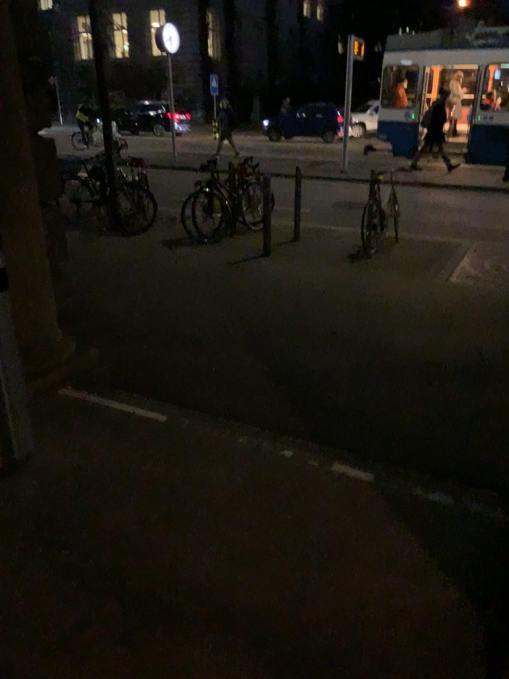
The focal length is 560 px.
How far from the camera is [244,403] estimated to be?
3.33 meters

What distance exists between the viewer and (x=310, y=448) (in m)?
2.68

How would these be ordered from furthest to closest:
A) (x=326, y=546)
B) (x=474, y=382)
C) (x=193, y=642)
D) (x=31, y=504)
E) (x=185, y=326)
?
(x=185, y=326) → (x=474, y=382) → (x=31, y=504) → (x=326, y=546) → (x=193, y=642)

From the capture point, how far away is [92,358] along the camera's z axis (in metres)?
3.43

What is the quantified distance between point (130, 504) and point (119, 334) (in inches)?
87.8

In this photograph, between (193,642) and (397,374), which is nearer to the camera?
(193,642)

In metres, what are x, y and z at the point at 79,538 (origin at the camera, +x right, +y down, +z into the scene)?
(-0.63, 0.75, 2.04)

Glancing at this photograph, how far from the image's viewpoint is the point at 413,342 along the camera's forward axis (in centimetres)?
425

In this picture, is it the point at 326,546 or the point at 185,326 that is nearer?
the point at 326,546

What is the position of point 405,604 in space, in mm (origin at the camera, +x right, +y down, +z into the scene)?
(481, 861, 1772)

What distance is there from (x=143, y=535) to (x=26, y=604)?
44 cm

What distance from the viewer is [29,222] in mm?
2951

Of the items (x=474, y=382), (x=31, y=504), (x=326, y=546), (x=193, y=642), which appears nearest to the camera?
(x=193, y=642)

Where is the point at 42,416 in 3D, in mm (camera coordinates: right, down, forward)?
(-1068, 427, 2840)

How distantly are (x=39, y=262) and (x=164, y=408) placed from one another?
1027 mm

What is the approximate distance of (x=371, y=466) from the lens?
256 centimetres

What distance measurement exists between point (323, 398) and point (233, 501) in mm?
1277

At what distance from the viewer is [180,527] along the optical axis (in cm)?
210

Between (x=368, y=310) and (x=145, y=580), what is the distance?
3483 mm

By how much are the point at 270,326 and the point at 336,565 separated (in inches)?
107

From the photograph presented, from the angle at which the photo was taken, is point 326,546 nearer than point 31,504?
Yes

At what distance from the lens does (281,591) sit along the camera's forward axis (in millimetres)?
1826

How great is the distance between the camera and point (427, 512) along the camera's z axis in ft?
7.21
